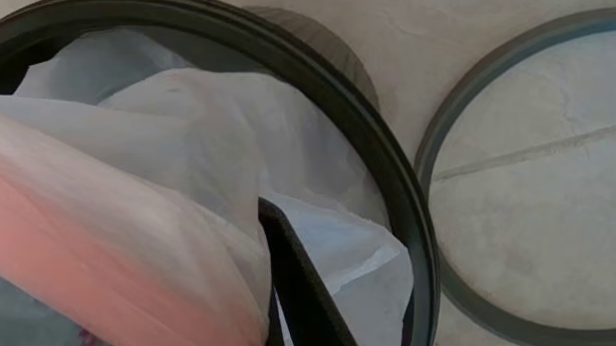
Estimate depth: the point at 441,198. Measure in millimetres. A rough figure will do. Number only. 526
Has the point at 604,149 got more than 700 millimetres of space between it and the camera? No.
Find the distance between the point at 435,8 and the camera. Measure in millimetres. A rough figure will do. Number only. 483
How far into the scene is the point at 522,309, counting from the camera? Measure in millimetres. A rough figure will do. Number only. 545
Tell me the distance between the camera and the point at 488,189. Measure in millimetres. A rough figure will do. Number only. 518
how far is the point at 467,19 from the point at 441,198 in real life
Measure in millimetres. A rough figure will do. Number only. 133
